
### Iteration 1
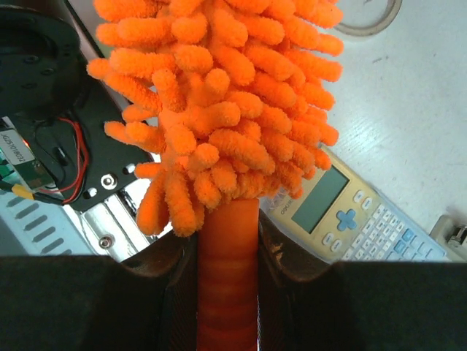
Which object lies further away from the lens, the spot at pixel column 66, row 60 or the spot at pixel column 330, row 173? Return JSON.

{"result": "spot at pixel column 330, row 173"}

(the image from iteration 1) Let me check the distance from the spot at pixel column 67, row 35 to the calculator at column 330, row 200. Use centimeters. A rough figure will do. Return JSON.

{"result_cm": 22}


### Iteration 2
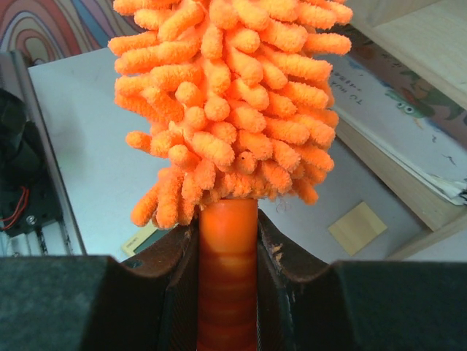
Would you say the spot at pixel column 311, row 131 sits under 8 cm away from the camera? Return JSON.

{"result": false}

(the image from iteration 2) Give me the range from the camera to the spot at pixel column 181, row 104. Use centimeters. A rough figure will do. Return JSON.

{"result_cm": 10}

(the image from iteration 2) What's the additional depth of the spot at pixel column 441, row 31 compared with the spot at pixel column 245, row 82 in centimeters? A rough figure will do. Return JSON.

{"result_cm": 19}

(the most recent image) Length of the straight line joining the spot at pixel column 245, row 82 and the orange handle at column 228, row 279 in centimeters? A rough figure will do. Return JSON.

{"result_cm": 7}

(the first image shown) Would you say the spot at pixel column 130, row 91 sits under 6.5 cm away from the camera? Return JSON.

{"result": false}

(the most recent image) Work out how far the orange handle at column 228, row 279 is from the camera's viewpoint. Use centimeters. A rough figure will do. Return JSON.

{"result_cm": 10}

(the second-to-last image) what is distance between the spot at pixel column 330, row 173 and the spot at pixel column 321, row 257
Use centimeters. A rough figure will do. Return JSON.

{"result_cm": 7}

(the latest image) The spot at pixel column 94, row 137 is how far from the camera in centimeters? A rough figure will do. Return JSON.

{"result_cm": 49}

